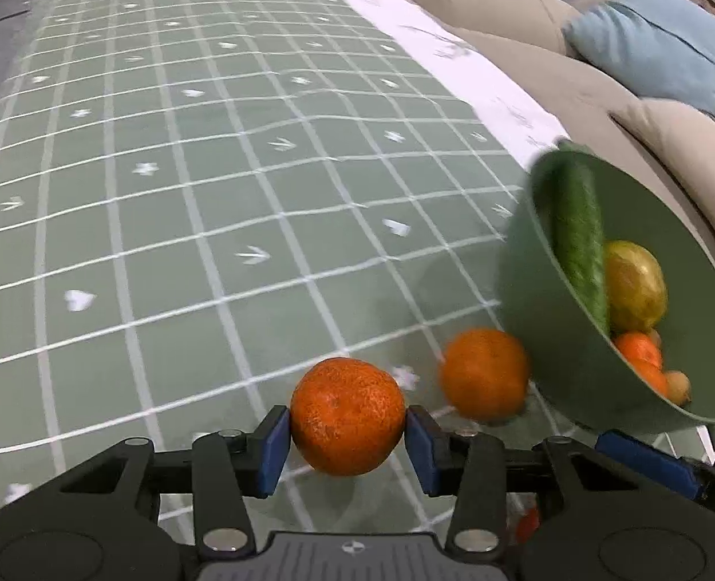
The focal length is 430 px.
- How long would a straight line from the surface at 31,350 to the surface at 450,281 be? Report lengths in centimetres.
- 24.2 centimetres
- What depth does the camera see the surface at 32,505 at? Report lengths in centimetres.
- 5.4 centimetres
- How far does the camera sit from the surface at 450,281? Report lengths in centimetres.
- 26.0 centimetres
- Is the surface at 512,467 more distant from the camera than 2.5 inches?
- yes
